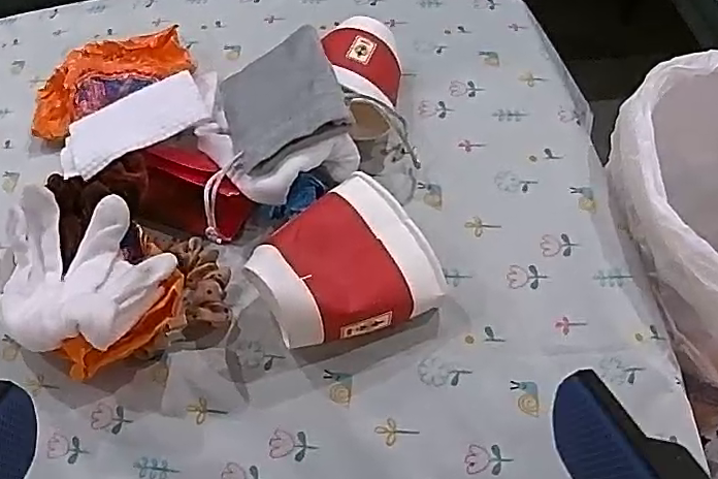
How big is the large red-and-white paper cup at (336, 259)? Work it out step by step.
True size ≈ 7.6 cm
Edges: (306, 208), (380, 332)
Size in the image = √((380 - 306)² + (332 - 208)²) = 144 px
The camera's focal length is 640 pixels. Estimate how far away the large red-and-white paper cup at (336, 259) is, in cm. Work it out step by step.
Depth = focal length × true size / size in the image = 640 × 7.6 / 144 = 33.8 cm
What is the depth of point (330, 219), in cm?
33.3
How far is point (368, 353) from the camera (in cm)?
32.8
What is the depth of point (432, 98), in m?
0.433
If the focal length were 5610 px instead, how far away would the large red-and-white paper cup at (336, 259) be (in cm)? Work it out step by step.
Depth = focal length × true size / size in the image = 5610 × 7.6 / 144 = 296.1 cm
